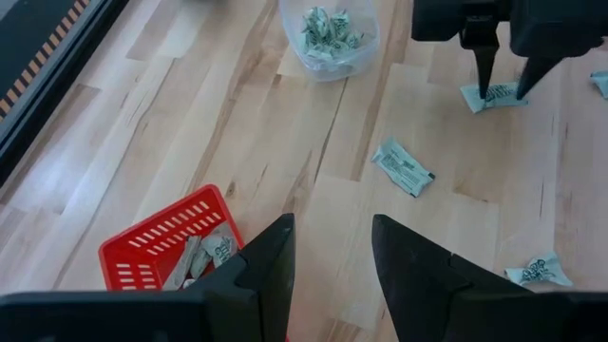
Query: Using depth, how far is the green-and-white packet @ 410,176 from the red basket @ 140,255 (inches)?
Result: 10.6
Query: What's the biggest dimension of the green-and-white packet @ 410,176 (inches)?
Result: 2.3
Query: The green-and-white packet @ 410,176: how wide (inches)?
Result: 1.2
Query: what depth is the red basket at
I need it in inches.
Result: 11.3
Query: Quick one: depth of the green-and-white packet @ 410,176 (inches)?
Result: 11.9
